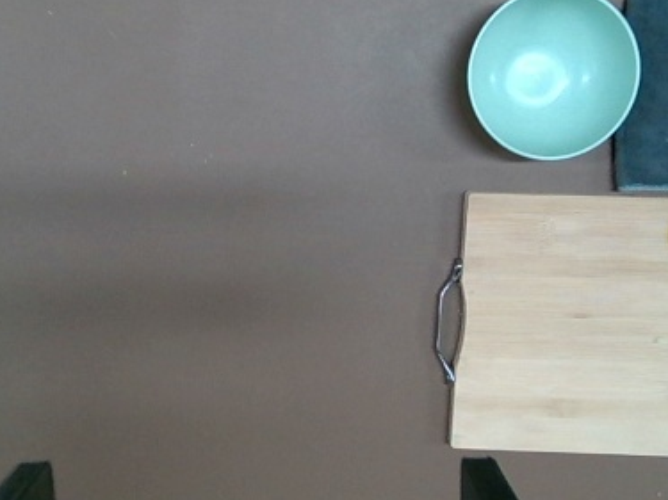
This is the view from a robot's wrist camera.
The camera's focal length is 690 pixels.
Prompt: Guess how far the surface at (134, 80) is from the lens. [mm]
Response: 579

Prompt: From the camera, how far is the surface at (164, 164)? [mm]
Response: 594

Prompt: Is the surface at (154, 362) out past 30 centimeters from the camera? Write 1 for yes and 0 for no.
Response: 1

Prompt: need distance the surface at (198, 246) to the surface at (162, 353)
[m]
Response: 0.106

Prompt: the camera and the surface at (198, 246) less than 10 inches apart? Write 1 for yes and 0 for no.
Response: 0

